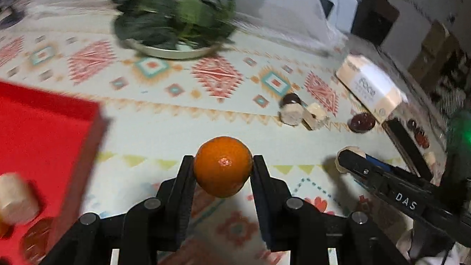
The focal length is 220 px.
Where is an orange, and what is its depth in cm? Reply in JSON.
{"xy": [222, 161], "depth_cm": 11.0}
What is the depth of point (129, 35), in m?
0.245
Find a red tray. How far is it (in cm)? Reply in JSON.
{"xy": [60, 132], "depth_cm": 17.3}
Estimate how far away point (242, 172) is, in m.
0.112
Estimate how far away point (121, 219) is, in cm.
7.0
